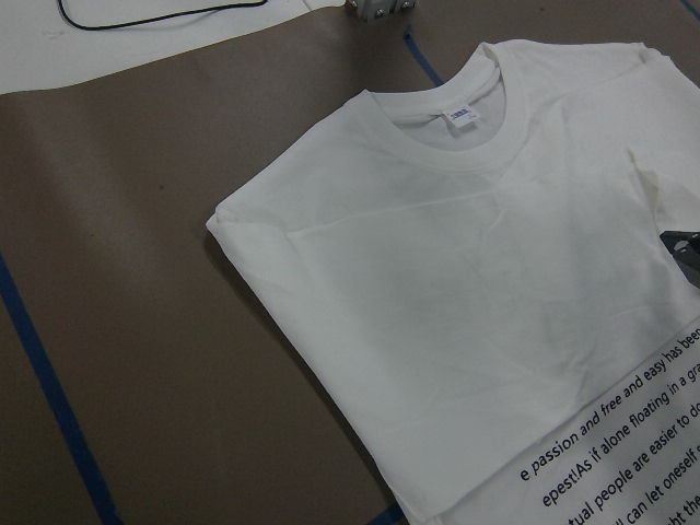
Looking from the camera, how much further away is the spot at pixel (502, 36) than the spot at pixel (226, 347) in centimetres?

19.0 cm

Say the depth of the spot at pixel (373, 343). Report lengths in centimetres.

36.9 cm

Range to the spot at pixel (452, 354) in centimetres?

37.6 cm

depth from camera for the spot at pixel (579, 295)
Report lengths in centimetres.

41.7 cm

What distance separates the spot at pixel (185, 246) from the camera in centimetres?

37.2 cm

